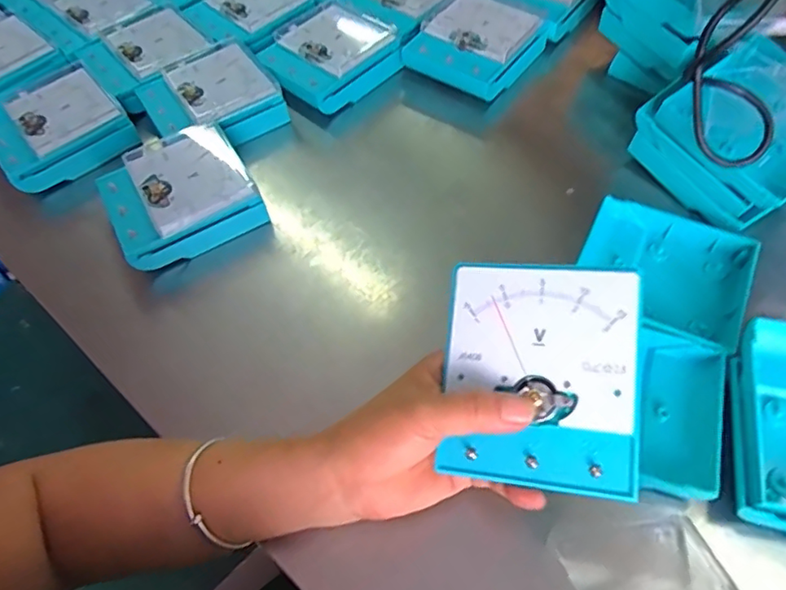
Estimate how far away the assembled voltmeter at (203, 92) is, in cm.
54.7
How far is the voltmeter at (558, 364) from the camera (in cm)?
30.1
